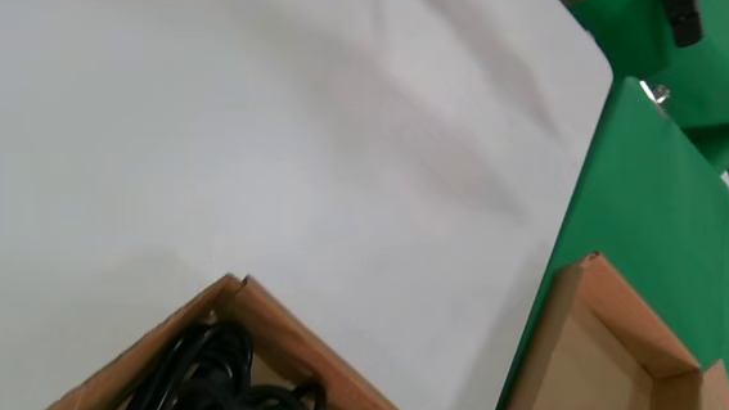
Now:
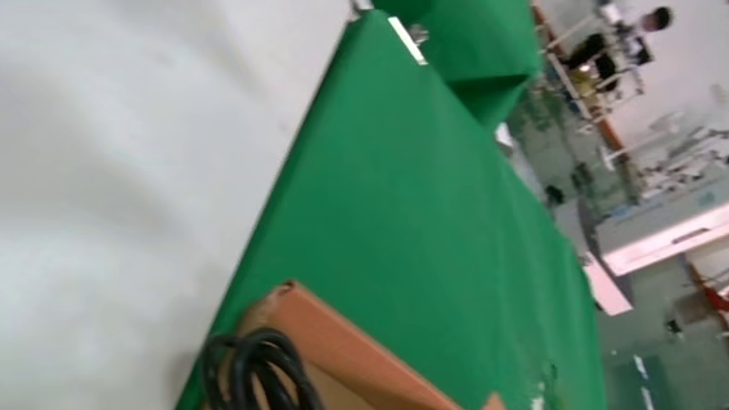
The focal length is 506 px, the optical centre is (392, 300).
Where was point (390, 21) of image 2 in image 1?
[640, 84]
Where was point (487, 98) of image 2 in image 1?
[718, 143]
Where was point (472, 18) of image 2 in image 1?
[707, 72]
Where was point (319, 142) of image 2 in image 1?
[595, 174]
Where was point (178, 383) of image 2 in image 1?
[530, 300]
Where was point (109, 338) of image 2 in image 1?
[503, 268]
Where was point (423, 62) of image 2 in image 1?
[665, 115]
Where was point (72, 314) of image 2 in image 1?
[489, 253]
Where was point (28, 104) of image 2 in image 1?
[468, 148]
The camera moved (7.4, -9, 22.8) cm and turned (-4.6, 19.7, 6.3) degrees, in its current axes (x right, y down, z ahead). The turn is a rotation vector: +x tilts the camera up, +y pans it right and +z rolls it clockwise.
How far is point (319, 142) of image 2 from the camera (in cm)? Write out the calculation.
Match in image 1: (595, 174)
Lens distortion: small
Without the rotation = (595, 174) rotated by (4.6, -19.7, -6.3) degrees = (398, 128)
Shift in x = 398 - 319 = 79 px
Pixels from centre = 398 - 392 = 6 px
Depth = (focal length · move right - pixels from centre · move ahead) / shift = (506 · 7.4 - 6 · 22.8) / 79 = (3744.4 - 136.8) / 79 = 3607.6 / 79 = 45.7 cm
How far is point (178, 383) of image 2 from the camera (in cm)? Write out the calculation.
Match in image 1: (530, 300)
Lens distortion: small
Without the rotation = (530, 300) rotated by (4.6, -19.7, -6.3) degrees = (350, 254)
Shift in x = 350 - 178 = 172 px
Pixels from centre = 350 - 392 = -42 px
Depth = (focal length · move right - pixels from centre · move ahead) / shift = (506 · 7.4 - (-42) · 22.8) / 172 = (3744.4 - (-957.6)) / 172 = 4702 / 172 = 27.3 cm
